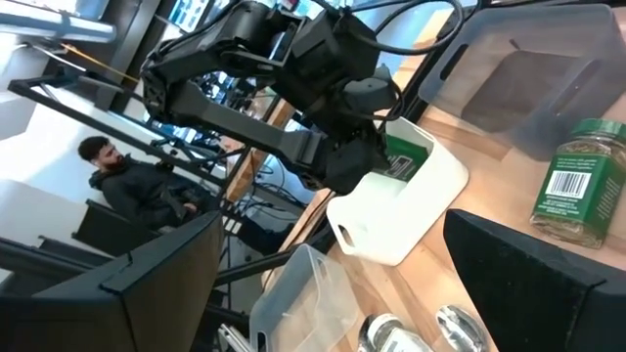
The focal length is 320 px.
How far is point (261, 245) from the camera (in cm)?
260.1
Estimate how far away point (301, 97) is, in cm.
36.7
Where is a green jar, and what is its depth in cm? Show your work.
Position in the image: (585, 176)
Edges: (563, 239), (605, 120)
Span in pixels = √((605 - 563)² + (239 - 120)²) = 126 px
Actual span ≈ 11.0 cm
Distance from the camera = focal length · actual span / span in pixels = 320 · 11.0 / 126 = 27.9 cm
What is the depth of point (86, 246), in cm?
320.4
